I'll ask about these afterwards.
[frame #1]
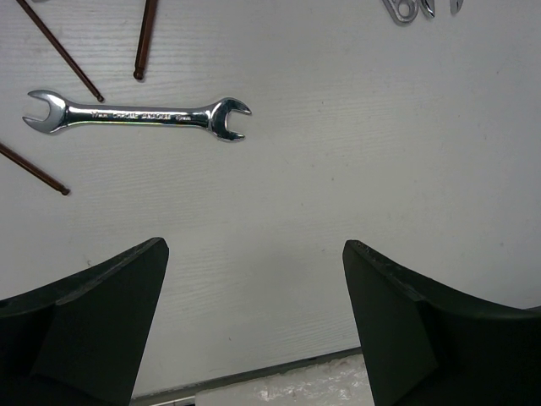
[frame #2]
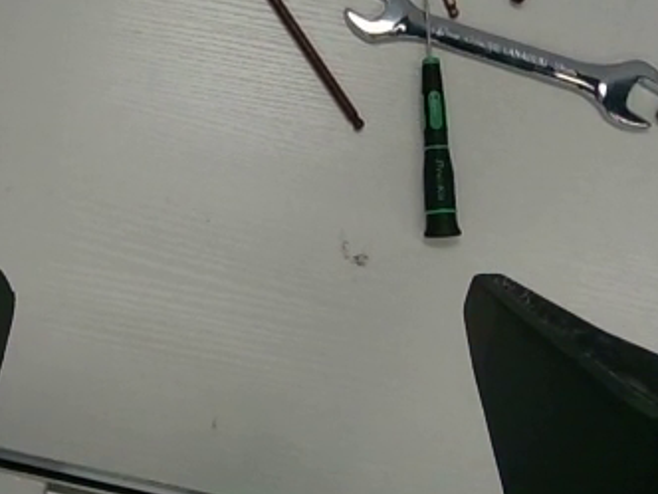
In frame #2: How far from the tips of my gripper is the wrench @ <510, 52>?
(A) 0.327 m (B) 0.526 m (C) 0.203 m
A
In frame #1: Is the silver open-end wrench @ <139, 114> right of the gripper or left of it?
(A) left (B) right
A
